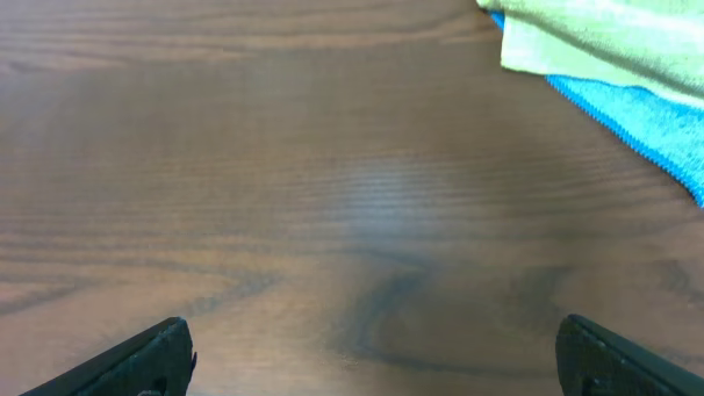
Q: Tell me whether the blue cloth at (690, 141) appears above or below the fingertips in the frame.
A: above
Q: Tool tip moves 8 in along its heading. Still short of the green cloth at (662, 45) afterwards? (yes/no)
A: no
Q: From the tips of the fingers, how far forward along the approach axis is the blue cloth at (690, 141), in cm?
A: 15.0 cm
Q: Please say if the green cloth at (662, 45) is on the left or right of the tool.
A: right
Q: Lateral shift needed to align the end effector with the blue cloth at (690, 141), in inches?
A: 7.6 in to the right
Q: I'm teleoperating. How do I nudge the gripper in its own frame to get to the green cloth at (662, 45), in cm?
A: 16.9 cm to the right / 6.7 cm up / 16.5 cm forward
